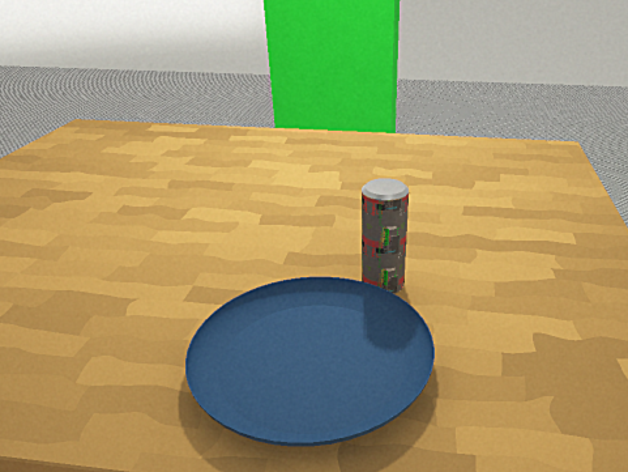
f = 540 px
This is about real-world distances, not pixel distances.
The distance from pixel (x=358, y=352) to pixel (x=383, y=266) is 4.5 in.
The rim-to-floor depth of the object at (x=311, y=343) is 0.9 in.
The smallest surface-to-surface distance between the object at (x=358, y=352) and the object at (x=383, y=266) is 0.5 in.
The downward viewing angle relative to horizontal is 29°.
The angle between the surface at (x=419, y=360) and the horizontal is 30°.
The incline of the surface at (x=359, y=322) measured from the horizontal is 0°.
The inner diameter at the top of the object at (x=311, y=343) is 9.6 in.
